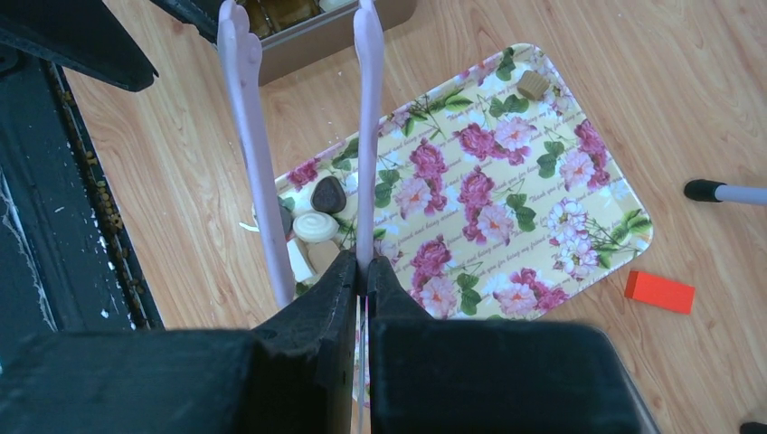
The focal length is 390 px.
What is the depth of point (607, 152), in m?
0.334
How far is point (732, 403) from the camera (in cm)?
33.3
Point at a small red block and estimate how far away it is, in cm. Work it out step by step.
Position in the image: (650, 289)
Edge pixels: (627, 282), (692, 301)
Span in pixels = √((692 − 627)² + (301 − 282)²) = 68 px
Physical span ≈ 5.5 cm
Distance from the camera = focal length × physical span ÷ span in pixels = 390 × 5.5 ÷ 68 = 31.5 cm
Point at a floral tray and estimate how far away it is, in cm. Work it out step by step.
Position in the image: (512, 219)
Edge pixels: (427, 93), (557, 305)
Span in pixels = √((557 − 427)² + (305 − 93)²) = 249 px
Physical span ≈ 21.4 cm
Distance from the camera = focal length × physical span ÷ span in pixels = 390 × 21.4 ÷ 249 = 33.5 cm
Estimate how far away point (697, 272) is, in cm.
34.2
